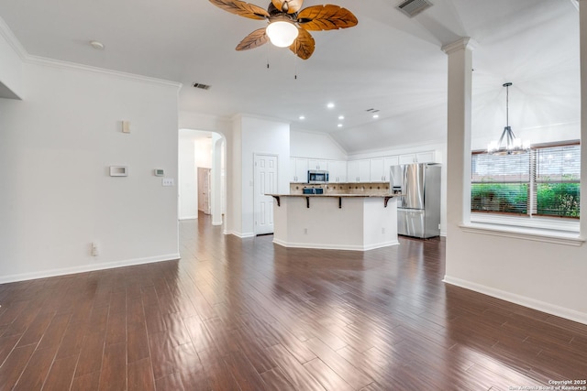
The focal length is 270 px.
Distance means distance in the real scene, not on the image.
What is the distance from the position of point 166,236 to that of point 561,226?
707 cm

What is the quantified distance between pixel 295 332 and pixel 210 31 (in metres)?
3.21

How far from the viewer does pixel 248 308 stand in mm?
2660

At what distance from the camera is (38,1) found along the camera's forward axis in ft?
8.09

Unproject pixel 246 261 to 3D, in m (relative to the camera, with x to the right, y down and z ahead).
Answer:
(-0.77, 1.07, 4.33)

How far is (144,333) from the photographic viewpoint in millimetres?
2207

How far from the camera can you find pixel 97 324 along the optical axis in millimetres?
2369

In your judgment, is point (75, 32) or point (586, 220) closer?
point (586, 220)

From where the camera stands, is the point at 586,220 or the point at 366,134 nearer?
the point at 586,220

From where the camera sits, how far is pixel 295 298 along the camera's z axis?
9.52ft

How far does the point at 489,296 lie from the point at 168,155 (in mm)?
4805

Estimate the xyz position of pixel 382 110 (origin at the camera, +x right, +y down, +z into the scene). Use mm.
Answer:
(2029, -1955, 6121)

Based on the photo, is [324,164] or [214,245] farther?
[324,164]

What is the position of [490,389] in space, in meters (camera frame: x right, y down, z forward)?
(1.17, 1.15, 1.58)

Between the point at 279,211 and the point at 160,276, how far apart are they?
2635 millimetres

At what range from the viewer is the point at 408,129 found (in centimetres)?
679

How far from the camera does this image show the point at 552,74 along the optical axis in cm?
415

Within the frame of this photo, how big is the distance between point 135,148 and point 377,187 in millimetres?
6405

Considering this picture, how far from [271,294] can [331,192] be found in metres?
6.00

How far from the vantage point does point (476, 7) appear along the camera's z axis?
2617 millimetres

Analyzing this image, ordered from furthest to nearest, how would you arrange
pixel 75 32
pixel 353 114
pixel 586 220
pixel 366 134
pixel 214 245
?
pixel 366 134 > pixel 353 114 > pixel 214 245 > pixel 75 32 > pixel 586 220

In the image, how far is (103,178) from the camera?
3.95 m

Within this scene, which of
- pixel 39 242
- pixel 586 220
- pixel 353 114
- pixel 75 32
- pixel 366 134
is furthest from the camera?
pixel 366 134
